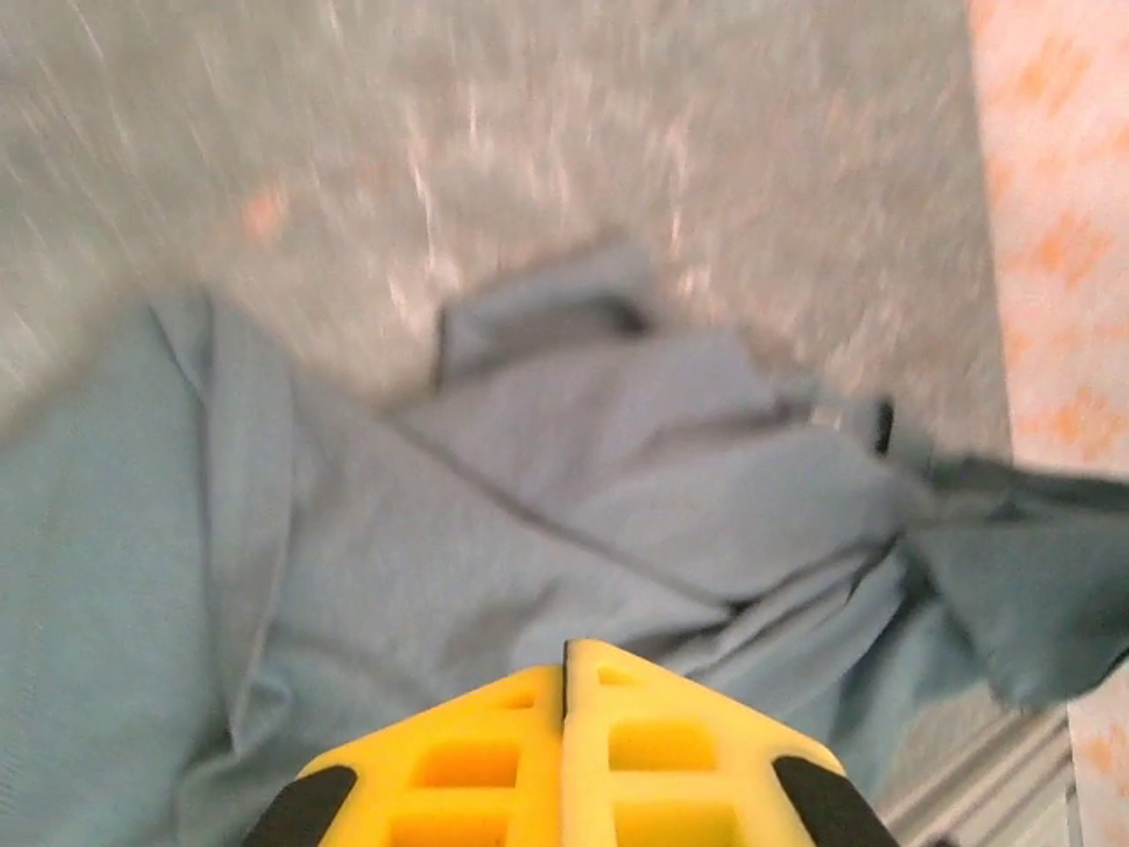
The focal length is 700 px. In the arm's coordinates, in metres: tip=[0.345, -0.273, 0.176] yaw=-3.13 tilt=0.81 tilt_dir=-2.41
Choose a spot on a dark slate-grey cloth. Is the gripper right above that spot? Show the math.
Dark slate-grey cloth: pixel (260, 569)
Spot straight below the gripper: (255, 552)
Offset right in the image ≈ 0.002 m
Offset up in the image ≈ -0.005 m
Image right, in the arm's axes = (cos(yaw), sin(yaw)) = (cos(-3.13), sin(-3.13)) = (-1.000, -0.012)
Image up, in the arm's axes = (-sin(yaw), cos(yaw)) = (0.012, -1.000)
Move = offset right * image right + offset up * image up = 0.002 * (-1.000, -0.012) + (-0.005) * (0.012, -1.000) = (-0.002, 0.005) m
Target = tip + move = (0.345, -0.273) + (-0.002, 0.005) = (0.343, -0.268) m
Length of the move = sqrt((-0.002)^2 + 0.005^2) = 0.005 m
Lined up (within 0.02 m)? 0.005 < 0.02, so yes
